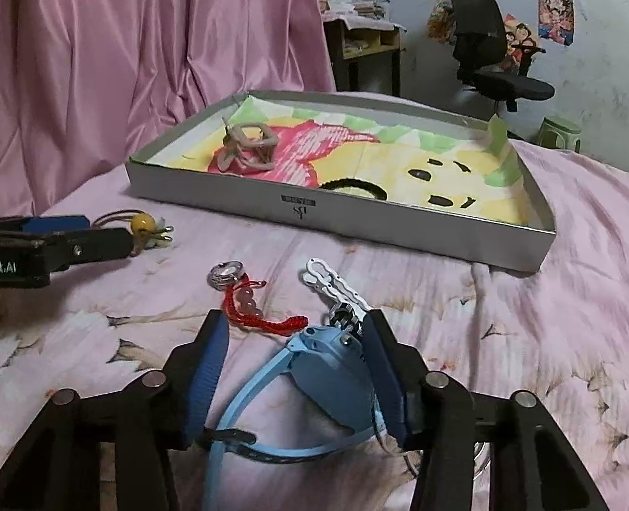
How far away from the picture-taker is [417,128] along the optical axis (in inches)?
14.83

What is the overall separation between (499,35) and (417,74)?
632 millimetres

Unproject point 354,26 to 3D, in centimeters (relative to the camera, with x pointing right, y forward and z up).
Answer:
(14.1, 82.2, 72.1)

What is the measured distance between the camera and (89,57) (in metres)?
0.33

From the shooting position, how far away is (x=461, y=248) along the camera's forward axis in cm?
19.6

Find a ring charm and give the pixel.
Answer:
(224,276)

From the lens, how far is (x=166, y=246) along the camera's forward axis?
0.20 meters

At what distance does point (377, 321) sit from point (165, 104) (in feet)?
2.81

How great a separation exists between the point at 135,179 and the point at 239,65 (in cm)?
72.5

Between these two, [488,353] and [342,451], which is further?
[488,353]

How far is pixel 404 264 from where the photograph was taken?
0.654 ft

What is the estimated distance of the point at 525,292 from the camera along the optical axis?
0.17 m

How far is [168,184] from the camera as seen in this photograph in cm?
23.3

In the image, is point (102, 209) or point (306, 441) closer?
point (306, 441)

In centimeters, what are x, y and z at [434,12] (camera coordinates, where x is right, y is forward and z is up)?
(77.6, 144.6, 146.5)

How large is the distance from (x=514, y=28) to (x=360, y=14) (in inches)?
38.87

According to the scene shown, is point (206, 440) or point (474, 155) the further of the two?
point (474, 155)

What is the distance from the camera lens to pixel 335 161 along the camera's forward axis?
0.30m
